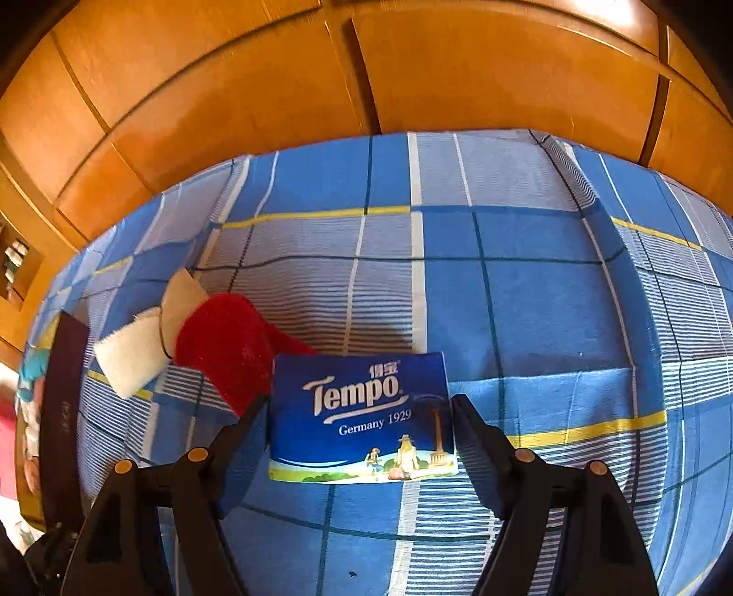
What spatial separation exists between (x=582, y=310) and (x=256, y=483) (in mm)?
203

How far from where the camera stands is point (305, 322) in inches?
6.36

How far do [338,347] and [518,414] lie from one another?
0.323 ft

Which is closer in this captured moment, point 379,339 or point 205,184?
point 379,339

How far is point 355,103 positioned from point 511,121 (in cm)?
17.2

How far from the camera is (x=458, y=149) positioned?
0.201 metres

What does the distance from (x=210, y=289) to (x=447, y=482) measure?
0.645ft

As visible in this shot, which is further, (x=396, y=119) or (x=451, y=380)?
(x=396, y=119)

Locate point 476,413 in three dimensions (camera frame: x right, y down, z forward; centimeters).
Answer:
(4.2, 3.4, 9.3)

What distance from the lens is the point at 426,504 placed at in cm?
10.3

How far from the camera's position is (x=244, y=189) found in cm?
23.5

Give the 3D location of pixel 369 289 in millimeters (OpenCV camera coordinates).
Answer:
(5, -18, 163)

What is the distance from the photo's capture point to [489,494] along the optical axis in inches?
2.57

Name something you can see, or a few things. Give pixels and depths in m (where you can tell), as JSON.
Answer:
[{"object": "red plush toy", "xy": [225, 349], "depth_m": 0.124}, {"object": "blue Tempo tissue pack", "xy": [362, 417], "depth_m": 0.098}, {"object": "banded towel roll", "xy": [138, 353], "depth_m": 0.147}, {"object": "dark open box", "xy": [60, 413]}]

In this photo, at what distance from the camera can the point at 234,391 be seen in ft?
0.397

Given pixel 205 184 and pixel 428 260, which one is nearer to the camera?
pixel 428 260

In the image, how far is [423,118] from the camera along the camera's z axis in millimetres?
244

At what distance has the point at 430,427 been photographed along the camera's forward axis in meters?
0.098
